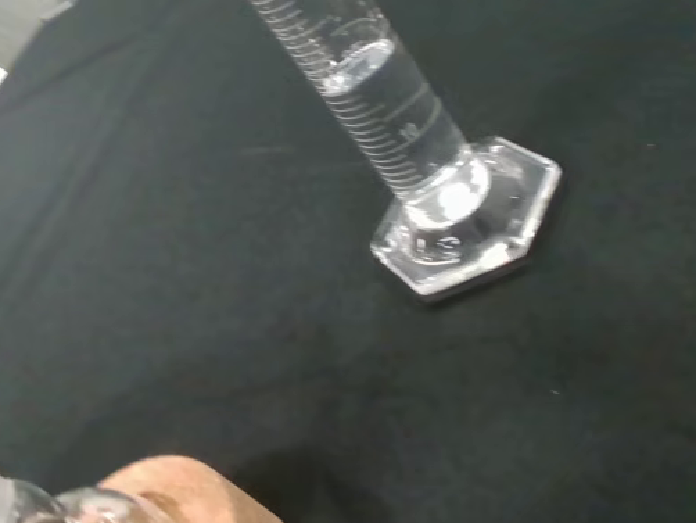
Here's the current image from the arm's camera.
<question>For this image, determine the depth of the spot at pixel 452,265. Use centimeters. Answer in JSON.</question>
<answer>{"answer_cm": 25.0}</answer>
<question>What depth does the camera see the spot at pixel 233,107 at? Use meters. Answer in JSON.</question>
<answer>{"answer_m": 0.425}</answer>
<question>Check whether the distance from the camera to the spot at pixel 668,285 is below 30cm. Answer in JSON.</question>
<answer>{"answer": true}</answer>
